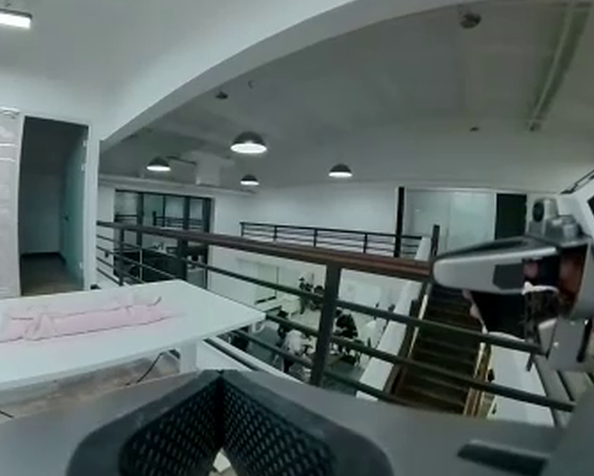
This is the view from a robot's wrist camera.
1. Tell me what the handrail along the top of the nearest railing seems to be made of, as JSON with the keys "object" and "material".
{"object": "handrail", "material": "wood"}
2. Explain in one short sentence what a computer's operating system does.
An operating system manages a computer's hardware and lets other programs run on it.
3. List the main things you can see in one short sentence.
I can see a white table with pink fabric on it, dark railings, a staircase, hanging lamps, a doorway, people on the floor below and parts of a gripper.
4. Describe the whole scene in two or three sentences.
This is an indoor view from an upper level that overlooks a lower floor where people are gathered. A pale surface with crumpled cloth is on the left, and a flight of stairs leads down on the right. Dome-shaped lamps hang from the white ceiling, and robot parts fill the near edges of the view.
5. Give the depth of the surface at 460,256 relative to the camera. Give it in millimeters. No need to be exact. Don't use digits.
Two hundred twenty-eight millimetres
